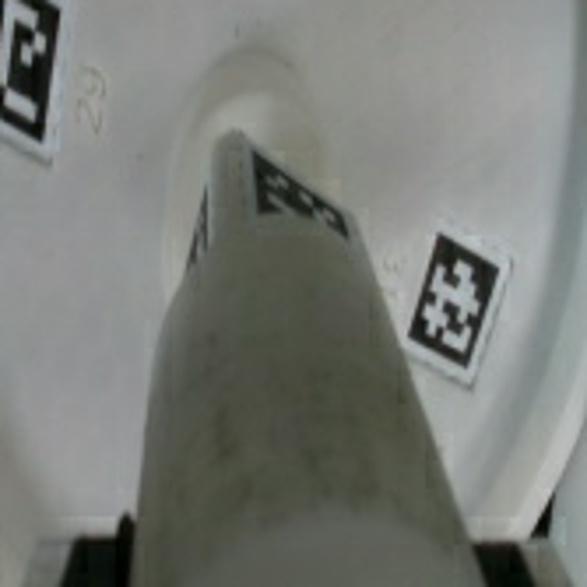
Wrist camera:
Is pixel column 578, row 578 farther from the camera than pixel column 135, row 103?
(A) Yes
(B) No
(A) Yes
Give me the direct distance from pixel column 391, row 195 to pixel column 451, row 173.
0.017m
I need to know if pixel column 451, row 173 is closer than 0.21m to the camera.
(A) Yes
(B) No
(A) Yes
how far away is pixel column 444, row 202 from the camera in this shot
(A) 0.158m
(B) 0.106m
(A) 0.158m
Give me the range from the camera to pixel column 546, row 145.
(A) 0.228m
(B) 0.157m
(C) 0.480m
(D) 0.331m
(B) 0.157m
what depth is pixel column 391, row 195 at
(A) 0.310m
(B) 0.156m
(B) 0.156m
